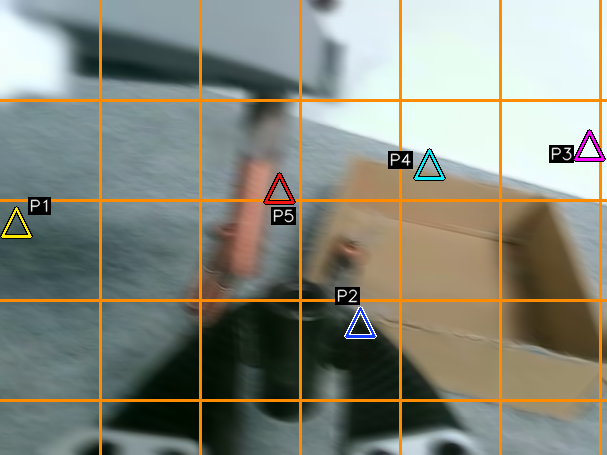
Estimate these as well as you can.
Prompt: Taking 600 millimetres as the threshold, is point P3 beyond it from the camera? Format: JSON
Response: {"estimate": false}

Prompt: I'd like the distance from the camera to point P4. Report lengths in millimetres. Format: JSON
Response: {"estimate_mm": 451}

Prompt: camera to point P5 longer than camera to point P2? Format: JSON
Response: {"estimate": true}

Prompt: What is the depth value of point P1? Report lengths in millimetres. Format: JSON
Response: {"estimate_mm": 305}

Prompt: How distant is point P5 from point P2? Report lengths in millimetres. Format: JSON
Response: {"estimate_mm": 278}

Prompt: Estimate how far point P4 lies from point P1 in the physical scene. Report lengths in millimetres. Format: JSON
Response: {"estimate_mm": 369}

